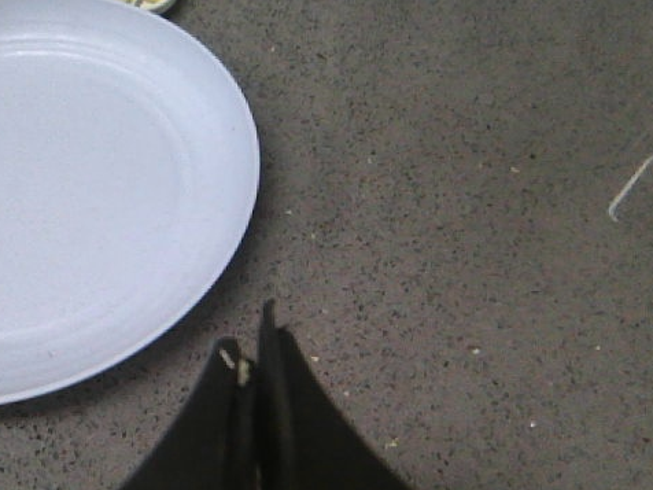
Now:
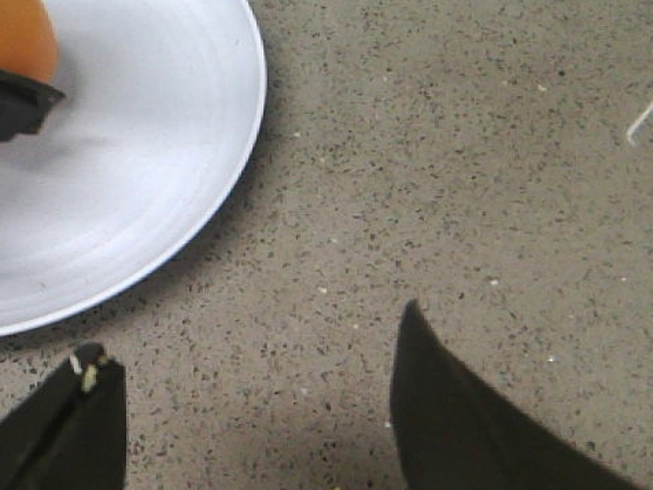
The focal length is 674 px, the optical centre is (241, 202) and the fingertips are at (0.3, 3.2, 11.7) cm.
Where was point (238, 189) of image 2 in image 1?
[235, 262]
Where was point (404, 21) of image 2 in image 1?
[385, 109]
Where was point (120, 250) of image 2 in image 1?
[122, 321]
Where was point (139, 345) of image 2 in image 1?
[140, 412]
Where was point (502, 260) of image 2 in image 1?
[483, 329]
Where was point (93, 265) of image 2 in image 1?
[98, 335]
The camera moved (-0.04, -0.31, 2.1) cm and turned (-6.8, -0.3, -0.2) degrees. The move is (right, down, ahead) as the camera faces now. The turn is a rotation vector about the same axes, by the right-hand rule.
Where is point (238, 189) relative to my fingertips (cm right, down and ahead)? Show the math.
In image 1: (235, 262)
Lens distortion: small
Without the rotation = (235, 262) rotated by (6.8, 0.3, 0.2) degrees = (238, 182)
Disparity in y = 182 - 189 = -7 px, too small to triangulate
Estimated depth ~ 28.7 cm
Right of the camera = (x - centre x) * depth / focal length = (238 - 241) * 28.7 / 674 = -0.1 cm
Down from the camera = (y - centre y) * depth / focal length = (189 - 202) * 28.7 / 674 = -0.6 cm
From the fingertips = (right, down, depth) - fingertips = (-0.1, -0.6, 28.7) - (0.3, 3.2, 11.7) = (-0.4, -3.8, 17.0) cm
Between the fingers? no
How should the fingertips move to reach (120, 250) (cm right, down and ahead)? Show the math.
In image 1: (122, 321)
Lens distortion: small, but the point shifts too little to triangulate reliably
Estimated depth ~ 26.0 cm
Right of the camera = (x - centre x) * depth / focal length = (120 - 241) * 26.0 / 674 = -4.7 cm
Down from the camera = (y - centre y) * depth / focal length = (250 - 202) * 26.0 / 674 = 1.9 cm
From the fingertips = (right, down, depth) - fingertips = (-4.7, 1.9, 26.0) - (0.3, 3.2, 11.7) = (-5.0, -1.3, 14.3) cm
Between the fingers? no
